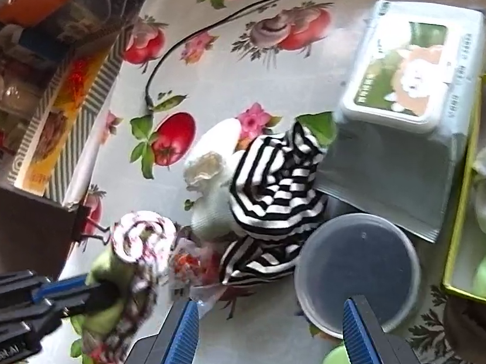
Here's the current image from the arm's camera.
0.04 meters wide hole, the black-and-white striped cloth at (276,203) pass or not No
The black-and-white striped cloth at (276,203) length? 0.114 meters
